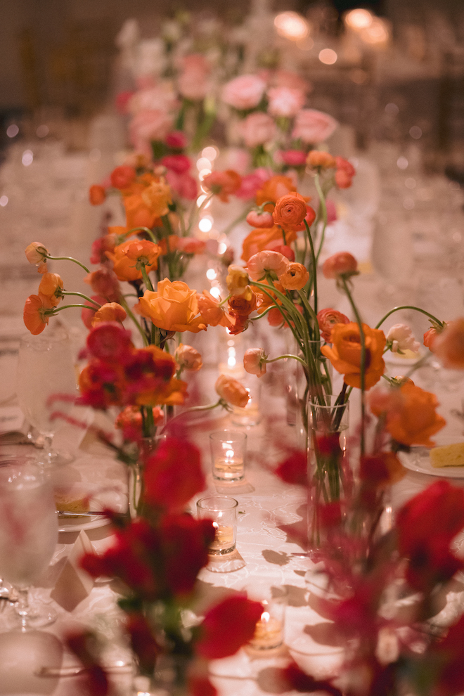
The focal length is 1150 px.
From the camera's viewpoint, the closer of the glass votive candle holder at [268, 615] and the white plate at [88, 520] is the glass votive candle holder.
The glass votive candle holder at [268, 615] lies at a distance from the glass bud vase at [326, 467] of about 0.7 feet.
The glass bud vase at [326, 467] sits 4.3 feet from the camera.
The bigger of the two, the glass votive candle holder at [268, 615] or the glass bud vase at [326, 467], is the glass bud vase.
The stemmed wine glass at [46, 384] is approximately 0.3 feet in width.
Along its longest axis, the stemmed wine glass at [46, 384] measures 0.6 feet.
